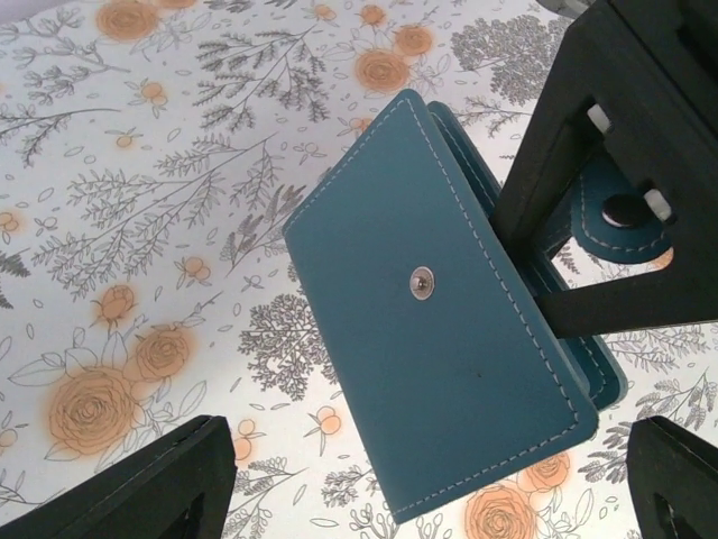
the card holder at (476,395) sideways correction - Right by 0.010m.
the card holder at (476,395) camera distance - 0.117m.
